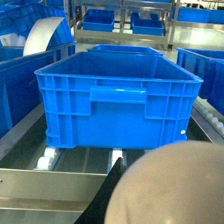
[INFO] the tray at (118, 123) distance to camera: 14.8 in.
[INFO] point (72, 92) distance to camera: 13.8 in.
[INFO] point (117, 131) distance to camera: 15.1 in.
[INFO] point (165, 138) distance to camera: 15.1 in.
[INFO] point (197, 86) distance to camera: 13.2 in.
[INFO] point (114, 189) distance to camera: 3.3 in.
